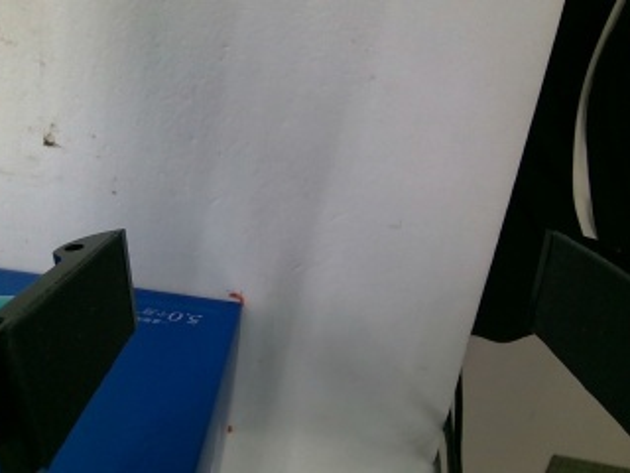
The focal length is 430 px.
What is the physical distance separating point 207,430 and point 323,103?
167mm

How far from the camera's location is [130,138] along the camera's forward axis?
229 mm

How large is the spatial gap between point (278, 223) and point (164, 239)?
2.66 inches

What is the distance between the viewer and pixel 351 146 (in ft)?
0.776

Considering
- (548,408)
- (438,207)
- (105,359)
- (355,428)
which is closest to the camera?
(105,359)

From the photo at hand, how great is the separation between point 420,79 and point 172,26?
13.2 centimetres

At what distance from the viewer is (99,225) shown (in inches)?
9.52

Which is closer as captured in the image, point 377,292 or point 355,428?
point 377,292

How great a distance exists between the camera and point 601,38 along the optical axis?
0.976ft

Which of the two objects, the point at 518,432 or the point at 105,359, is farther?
the point at 518,432

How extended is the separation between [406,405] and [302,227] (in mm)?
140

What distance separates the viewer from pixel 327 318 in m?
0.265

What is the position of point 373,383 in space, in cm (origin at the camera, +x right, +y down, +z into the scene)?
(3.7, 9.5, 28.0)

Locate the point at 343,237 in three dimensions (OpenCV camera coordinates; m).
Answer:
(0.016, 0.001, 0.251)

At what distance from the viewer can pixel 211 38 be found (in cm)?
21.7

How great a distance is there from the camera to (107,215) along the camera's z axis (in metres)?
0.240

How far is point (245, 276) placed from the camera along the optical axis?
25.5 cm

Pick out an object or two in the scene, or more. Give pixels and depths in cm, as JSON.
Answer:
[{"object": "blue box", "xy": [162, 393], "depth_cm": 17.0}]
